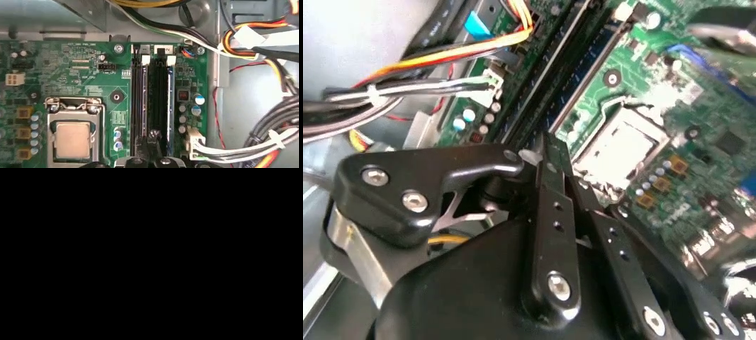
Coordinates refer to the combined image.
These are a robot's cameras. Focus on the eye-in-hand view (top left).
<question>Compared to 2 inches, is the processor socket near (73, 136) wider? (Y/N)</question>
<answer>N</answer>
